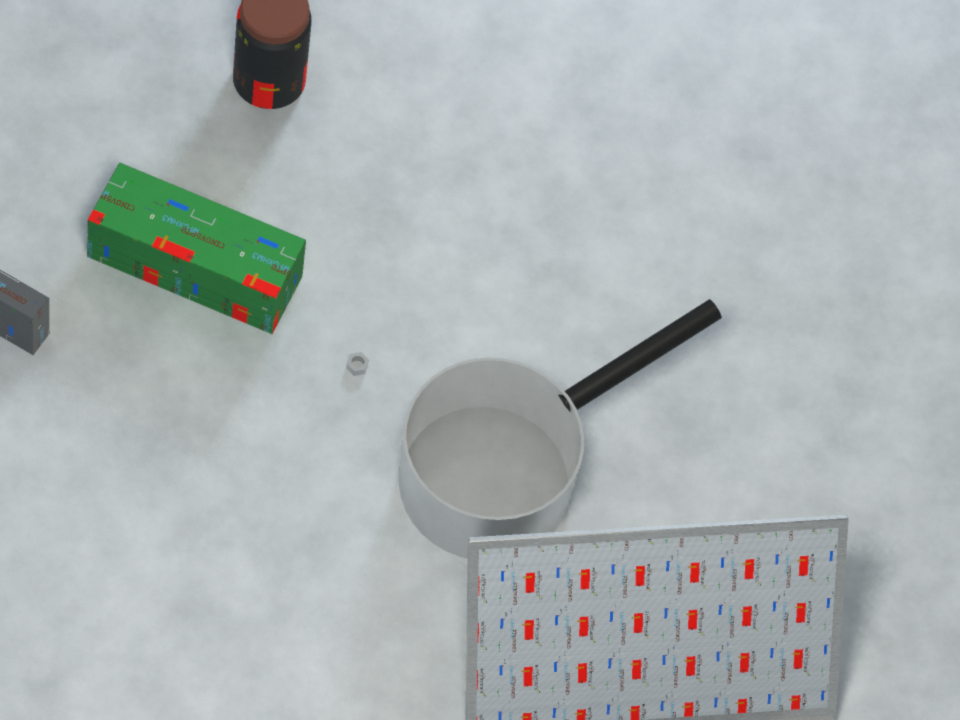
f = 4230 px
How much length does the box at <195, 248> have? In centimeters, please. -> 21 cm
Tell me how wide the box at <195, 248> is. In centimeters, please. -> 10 cm
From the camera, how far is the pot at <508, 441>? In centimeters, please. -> 405 cm
